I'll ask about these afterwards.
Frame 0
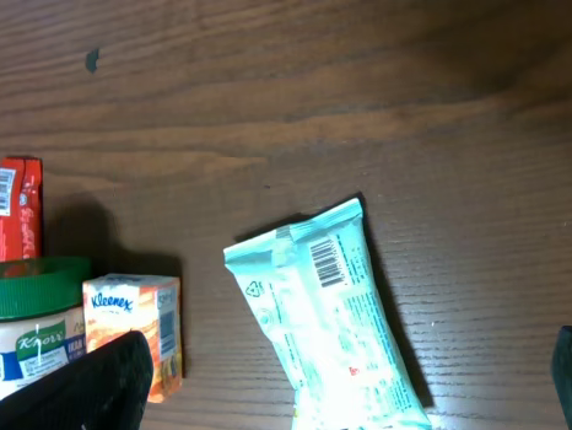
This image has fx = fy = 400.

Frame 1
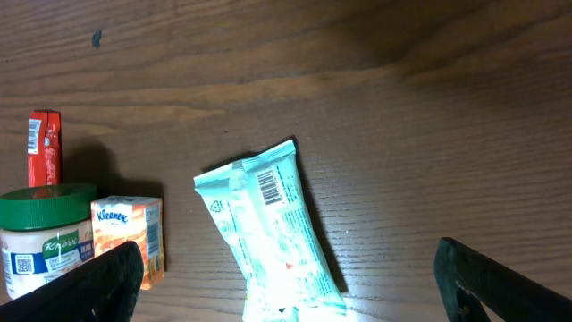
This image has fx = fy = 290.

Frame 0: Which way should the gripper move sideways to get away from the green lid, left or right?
right
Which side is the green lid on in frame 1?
left
